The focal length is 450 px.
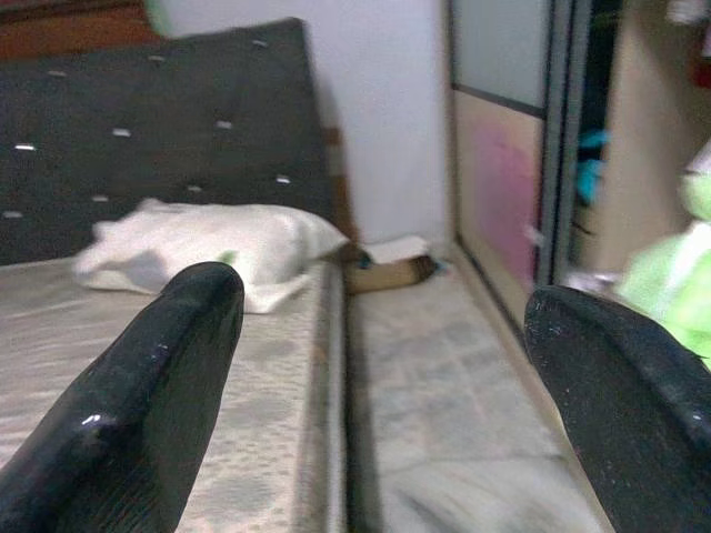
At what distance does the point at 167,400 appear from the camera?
6.4 cm

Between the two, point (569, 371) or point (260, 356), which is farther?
point (260, 356)

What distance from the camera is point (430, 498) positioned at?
0.93m

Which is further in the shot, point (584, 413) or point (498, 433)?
point (498, 433)

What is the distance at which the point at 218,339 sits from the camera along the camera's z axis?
0.09 meters

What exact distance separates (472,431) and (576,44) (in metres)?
0.84

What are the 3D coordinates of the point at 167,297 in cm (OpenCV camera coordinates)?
(-3.3, 0.5, 7.8)

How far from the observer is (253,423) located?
2.177ft

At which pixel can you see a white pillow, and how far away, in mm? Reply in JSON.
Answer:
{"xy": [212, 250], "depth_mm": 969}

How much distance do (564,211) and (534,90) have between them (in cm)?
25.9

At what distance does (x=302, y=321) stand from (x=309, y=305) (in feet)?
0.17

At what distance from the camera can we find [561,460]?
0.96 metres

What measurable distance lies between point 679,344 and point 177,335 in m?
0.08

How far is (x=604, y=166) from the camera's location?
3.069 feet

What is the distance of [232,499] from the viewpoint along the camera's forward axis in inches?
21.79

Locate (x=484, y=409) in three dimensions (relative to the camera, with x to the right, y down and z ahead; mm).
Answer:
(320, 357, 1116)

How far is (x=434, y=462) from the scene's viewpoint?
99.9 cm

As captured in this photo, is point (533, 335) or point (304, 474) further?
point (304, 474)
